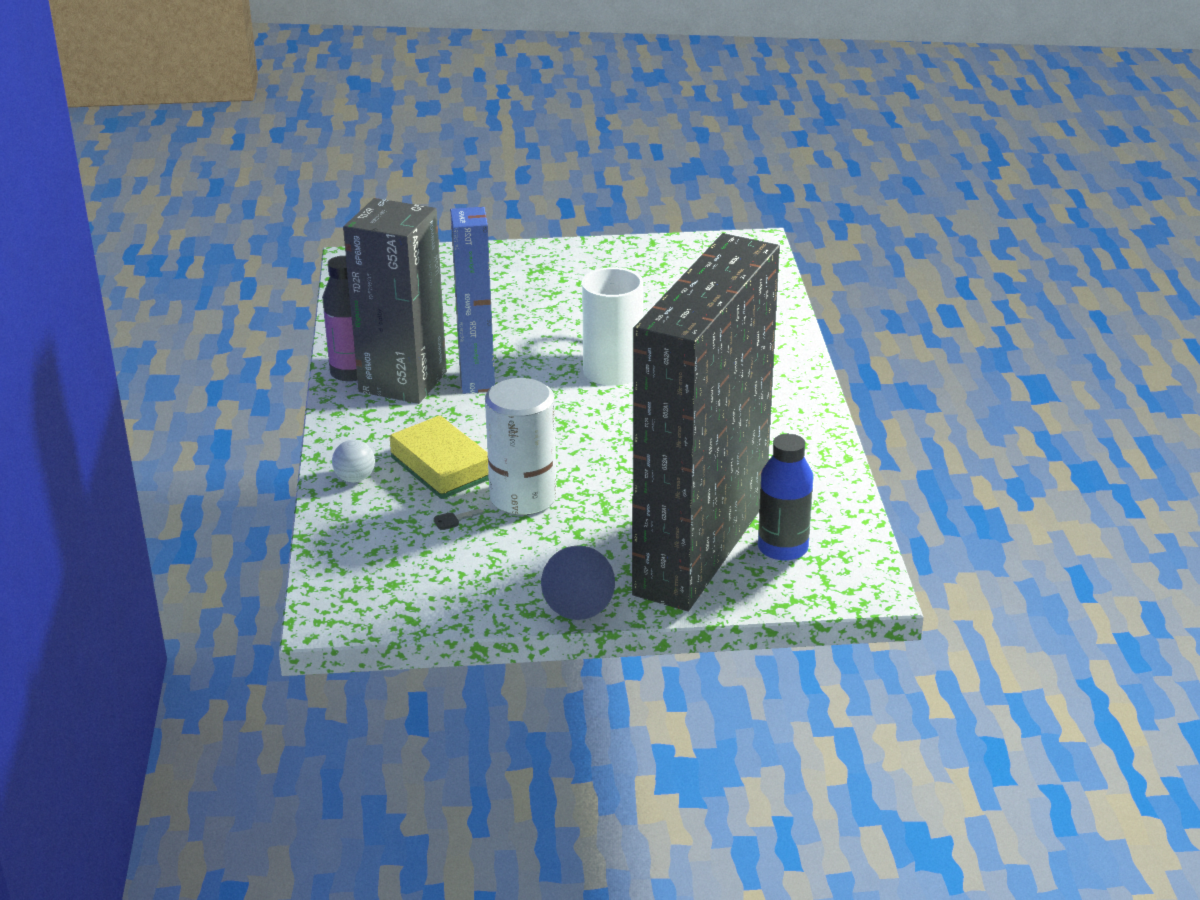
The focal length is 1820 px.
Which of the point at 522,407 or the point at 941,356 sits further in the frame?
the point at 941,356

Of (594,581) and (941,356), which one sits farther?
(941,356)

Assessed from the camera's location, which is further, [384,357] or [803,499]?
[384,357]

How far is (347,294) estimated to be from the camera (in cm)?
193.6

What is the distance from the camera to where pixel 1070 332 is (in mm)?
3376

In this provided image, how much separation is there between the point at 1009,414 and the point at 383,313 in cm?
155.5

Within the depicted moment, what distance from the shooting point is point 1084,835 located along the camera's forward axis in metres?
2.31

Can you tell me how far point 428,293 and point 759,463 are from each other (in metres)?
0.42

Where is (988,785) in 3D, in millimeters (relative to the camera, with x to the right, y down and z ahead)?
(510, 440, 2383)

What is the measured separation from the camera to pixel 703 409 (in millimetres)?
1550

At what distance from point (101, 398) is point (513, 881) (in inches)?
30.98

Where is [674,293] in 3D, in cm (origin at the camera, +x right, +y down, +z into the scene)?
(6.4, -13.4, 155.9)

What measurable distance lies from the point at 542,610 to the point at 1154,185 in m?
2.67

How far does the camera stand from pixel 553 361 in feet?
6.63

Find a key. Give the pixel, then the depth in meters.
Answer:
[454, 519], 1.764 meters

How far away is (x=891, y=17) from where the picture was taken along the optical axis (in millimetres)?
4592

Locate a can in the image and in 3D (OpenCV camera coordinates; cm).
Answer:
(521, 446), at (-7.5, -0.3, 172.6)

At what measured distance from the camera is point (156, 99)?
4.30 metres

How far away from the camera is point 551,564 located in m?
1.61
